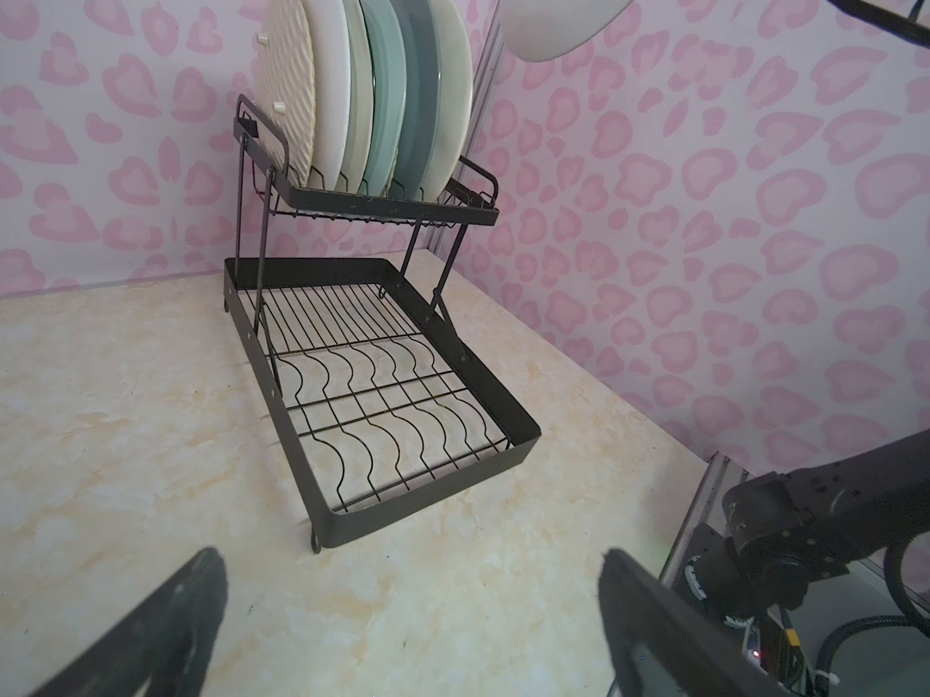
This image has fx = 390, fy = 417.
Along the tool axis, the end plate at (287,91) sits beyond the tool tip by 32.5 centimeters.
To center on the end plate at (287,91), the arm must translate left.
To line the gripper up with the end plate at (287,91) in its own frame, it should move 9.6 centimeters left and 12.2 centimeters up.
